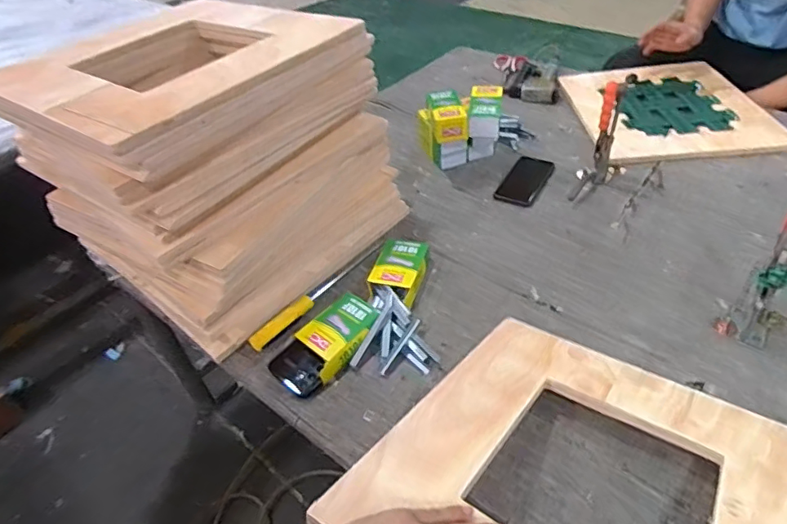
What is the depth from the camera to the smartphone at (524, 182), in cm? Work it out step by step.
Edge pixels: (538, 158), (509, 204)
True span parallel to the image plane: about 11.1 cm
Span in pixels = sqrt((538 - 509)^2 + (204 - 158)^2) = 54 px
Focal length: about 530 px
Depth = focal length * true span / span in pixels = 530 * 11.1 / 54 = 108.9 cm
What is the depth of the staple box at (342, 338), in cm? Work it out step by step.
Edge pixels: (318, 373), (379, 312)
True span parallel to the image plane: about 12.8 cm
Span in pixels = sqrt((379 - 318)^2 + (373 - 312)^2) = 86 px
Depth = focal length * true span / span in pixels = 530 * 12.8 / 86 = 78.9 cm
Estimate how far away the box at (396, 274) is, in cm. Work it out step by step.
Edge pixels: (425, 242), (400, 299)
True span parallel to the image plane: about 10.2 cm
Span in pixels = sqrt((425 - 400)^2 + (299 - 242)^2) = 62 px
Depth = focal length * true span / span in pixels = 530 * 10.2 / 62 = 87.2 cm
